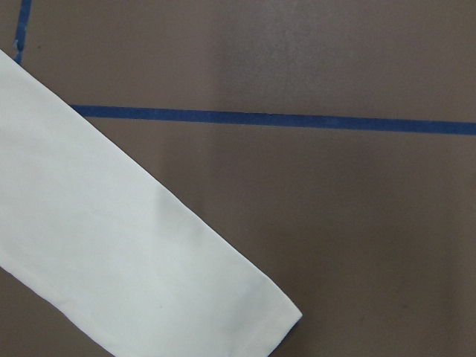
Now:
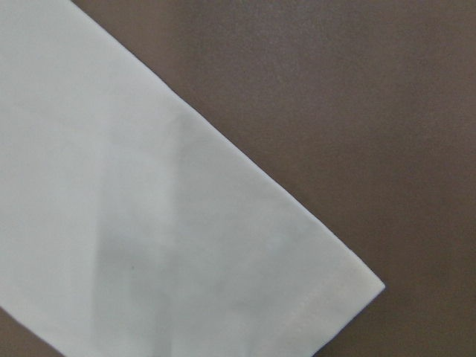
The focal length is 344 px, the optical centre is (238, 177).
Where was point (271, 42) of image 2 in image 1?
[265, 137]
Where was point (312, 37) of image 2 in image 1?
[292, 132]
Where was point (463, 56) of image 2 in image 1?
[393, 141]
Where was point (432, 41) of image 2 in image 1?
[372, 132]
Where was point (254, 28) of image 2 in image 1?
[253, 128]
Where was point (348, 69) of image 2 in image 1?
[316, 153]
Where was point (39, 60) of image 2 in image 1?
[112, 153]
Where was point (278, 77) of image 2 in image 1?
[270, 159]
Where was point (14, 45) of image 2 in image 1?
[95, 144]
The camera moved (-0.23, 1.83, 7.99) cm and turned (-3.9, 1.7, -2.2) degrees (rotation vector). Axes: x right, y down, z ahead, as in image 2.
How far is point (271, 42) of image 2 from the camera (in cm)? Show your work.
Match in image 1: (265, 137)
Lens distortion: small
With the camera's turn undone = (265, 137) rotated by (3.9, -1.7, 2.2) degrees = (257, 114)
Shift in y = 114 - 42 = 72 px
Pixels from centre = 114 - 177 = -63 px
Depth = (focal length * move down - pixels from centre * move ahead) / shift = (344 * 1.83 - (-63) * 7.99) / 72 = (629.52 - (-503.37)) / 72 = 1132.89 / 72 = 15.7 cm
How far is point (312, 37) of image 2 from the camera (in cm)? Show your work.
Match in image 1: (292, 132)
Lens distortion: small
With the camera's turn undone = (292, 132) rotated by (3.9, -1.7, 2.2) degrees = (284, 110)
Shift in y = 110 - 37 = 73 px
Pixels from centre = 110 - 177 = -67 px
Depth = (focal length * move down - pixels from centre * move ahead) / shift = (344 * 1.83 - (-67) * 7.99) / 73 = (629.52 - (-535.33)) / 73 = 1164.85 / 73 = 16.0 cm
